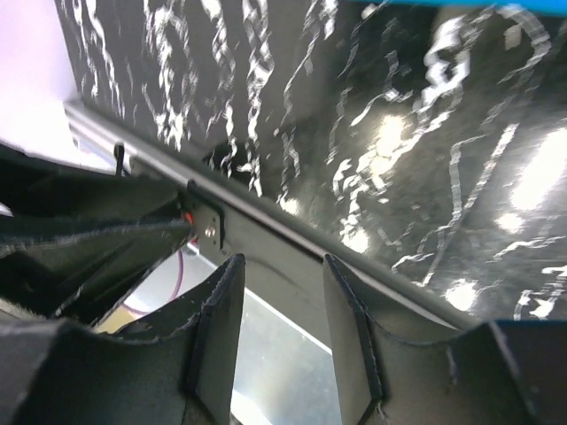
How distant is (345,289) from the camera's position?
103 mm

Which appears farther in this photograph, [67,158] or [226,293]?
[67,158]

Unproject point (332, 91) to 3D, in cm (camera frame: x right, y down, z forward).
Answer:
(3.7, -10.0, 27.8)

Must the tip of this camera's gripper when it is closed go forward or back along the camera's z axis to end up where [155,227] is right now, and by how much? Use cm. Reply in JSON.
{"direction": "forward", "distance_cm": 2.7}

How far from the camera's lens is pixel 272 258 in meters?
0.425

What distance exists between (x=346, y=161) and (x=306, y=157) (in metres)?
0.042

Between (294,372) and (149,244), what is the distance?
0.406 metres

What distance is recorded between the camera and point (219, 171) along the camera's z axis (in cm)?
41.8

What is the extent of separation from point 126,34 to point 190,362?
1.502 feet

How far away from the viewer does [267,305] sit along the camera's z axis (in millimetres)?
477

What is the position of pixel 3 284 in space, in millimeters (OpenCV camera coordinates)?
(-117, 28, 142)

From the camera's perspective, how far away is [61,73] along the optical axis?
58.6cm

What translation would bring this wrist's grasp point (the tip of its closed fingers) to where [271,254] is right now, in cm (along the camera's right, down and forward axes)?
(-1.7, 2.7, 27.2)

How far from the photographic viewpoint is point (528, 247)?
237 mm

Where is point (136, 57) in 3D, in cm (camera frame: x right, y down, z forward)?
(-18.4, -19.4, 42.0)

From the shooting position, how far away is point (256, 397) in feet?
2.116

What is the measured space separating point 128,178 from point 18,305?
87 mm

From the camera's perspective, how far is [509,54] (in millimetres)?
197

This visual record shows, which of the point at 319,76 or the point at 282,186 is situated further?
the point at 282,186

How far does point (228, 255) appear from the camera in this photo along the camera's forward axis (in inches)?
18.96

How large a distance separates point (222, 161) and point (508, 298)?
310 mm

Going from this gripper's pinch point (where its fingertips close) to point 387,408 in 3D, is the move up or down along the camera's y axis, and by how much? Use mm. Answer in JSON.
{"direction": "down", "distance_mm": 18}

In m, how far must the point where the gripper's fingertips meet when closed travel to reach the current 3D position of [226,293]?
0.048

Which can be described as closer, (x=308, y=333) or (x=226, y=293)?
(x=226, y=293)

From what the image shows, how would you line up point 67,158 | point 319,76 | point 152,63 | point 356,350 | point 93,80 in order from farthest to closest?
point 67,158
point 93,80
point 152,63
point 319,76
point 356,350

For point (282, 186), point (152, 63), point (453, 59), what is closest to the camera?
point (453, 59)

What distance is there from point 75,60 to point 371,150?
1.603 feet
